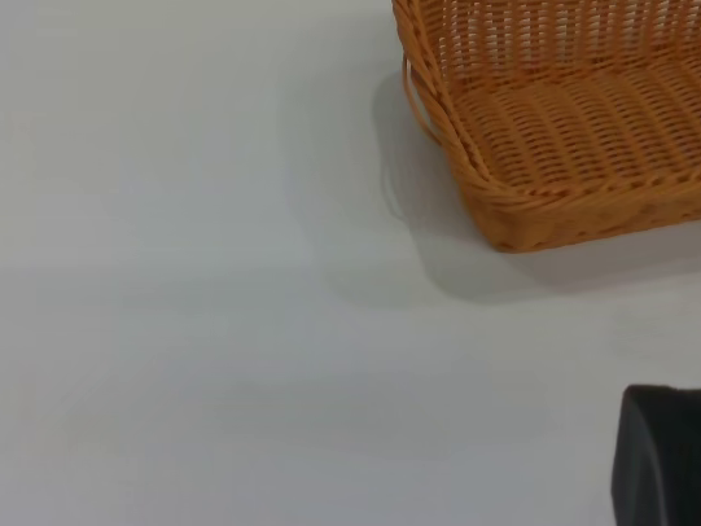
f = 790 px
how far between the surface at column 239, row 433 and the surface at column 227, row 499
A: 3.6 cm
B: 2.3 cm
A
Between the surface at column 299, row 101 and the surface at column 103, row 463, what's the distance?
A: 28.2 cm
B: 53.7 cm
A
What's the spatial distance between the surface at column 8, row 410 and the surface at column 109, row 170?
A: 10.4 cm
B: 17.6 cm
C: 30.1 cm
B
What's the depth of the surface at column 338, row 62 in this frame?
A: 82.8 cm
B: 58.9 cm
B
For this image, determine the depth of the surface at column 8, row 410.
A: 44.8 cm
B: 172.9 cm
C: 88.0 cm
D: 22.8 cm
A
